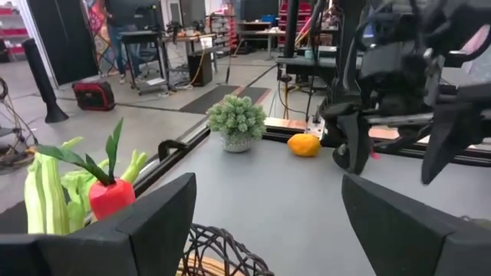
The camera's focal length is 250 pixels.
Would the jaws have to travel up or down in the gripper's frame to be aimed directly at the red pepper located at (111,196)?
It's down in the gripper's frame.
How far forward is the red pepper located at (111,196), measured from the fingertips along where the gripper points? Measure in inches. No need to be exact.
4 in.
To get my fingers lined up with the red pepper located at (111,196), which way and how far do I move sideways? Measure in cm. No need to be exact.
Roughly 14 cm to the left.
